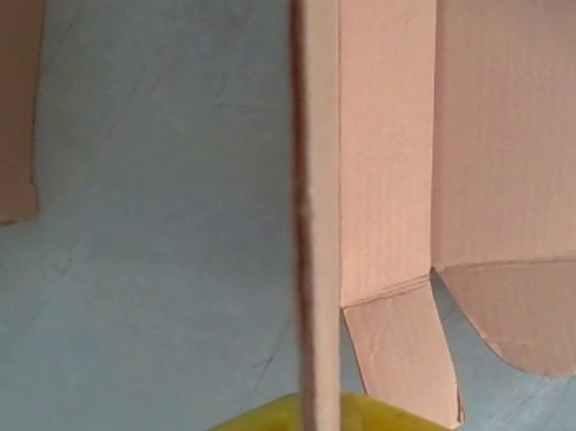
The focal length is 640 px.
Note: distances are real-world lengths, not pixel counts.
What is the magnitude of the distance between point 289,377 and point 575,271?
0.107 m

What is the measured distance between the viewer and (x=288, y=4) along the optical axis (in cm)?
21.9

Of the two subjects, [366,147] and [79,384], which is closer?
[366,147]

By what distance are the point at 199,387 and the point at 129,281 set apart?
1.80 inches

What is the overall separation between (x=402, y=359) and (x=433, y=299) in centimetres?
2.3

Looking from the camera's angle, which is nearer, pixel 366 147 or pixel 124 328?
pixel 366 147

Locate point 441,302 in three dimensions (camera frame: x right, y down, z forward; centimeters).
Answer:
(5.4, 3.1, 22.4)

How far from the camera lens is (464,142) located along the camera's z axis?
20.5 centimetres

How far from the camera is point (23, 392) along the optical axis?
9.44 inches

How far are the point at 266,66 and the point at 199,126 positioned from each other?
0.032 metres

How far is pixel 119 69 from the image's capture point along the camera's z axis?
0.226 meters

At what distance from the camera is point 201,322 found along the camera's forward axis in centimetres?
23.3

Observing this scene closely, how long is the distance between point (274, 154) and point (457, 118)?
0.064 meters

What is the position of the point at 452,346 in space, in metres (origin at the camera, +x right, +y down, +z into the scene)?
(0.059, 0.047, 0.228)

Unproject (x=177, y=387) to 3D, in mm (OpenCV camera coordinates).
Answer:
(-40, 62, 236)

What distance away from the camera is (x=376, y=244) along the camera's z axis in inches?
7.84

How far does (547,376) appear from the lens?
0.228 m

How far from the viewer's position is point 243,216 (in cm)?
22.9

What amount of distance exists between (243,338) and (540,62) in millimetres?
139

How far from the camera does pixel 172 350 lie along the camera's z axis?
0.235 metres
